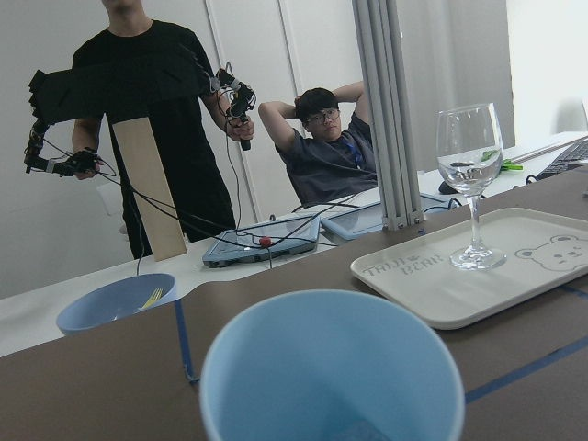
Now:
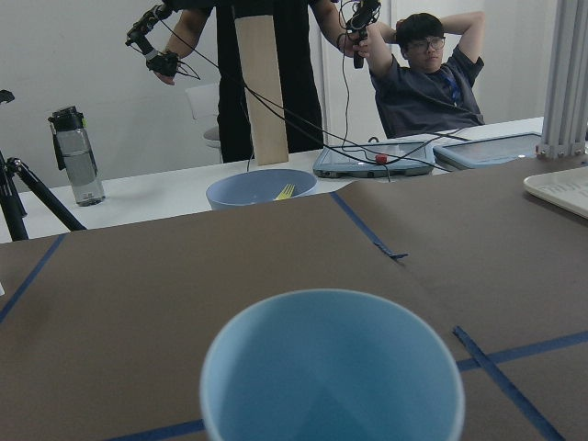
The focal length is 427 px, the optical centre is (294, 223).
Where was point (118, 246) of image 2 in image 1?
out of view
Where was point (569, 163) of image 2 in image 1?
[408, 234]
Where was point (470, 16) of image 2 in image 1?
[360, 85]
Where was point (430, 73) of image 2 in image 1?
[332, 141]
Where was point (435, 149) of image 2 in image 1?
[321, 222]
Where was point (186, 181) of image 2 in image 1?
[77, 291]
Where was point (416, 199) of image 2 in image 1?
[252, 298]
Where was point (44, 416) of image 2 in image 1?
out of view
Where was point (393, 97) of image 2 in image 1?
[301, 168]
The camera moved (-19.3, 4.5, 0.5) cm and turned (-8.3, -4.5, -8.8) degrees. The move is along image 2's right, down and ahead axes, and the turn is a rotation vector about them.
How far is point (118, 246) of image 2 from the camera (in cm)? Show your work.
In image 1: out of view, so can't triangulate
Depth ≈ 55.4 cm
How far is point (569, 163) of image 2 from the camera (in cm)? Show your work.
In image 1: (408, 234)
Lens distortion: small
Corrected for the turn = (408, 234) rotated by (8.3, 4.5, 8.8) degrees = (447, 192)
Parallax in x = 447 − 569 = -122 px
Pixels from centre = 447 − 294 = 153 px
Depth = (focal length × move right − pixels from centre × move ahead) ÷ parallax = (427 × (-19.3) − 153 × 0.5) ÷ (-122) = (-8241.1 − 76.5) ÷ (-122) = -8317.6 ÷ (-122) = 68.2 cm
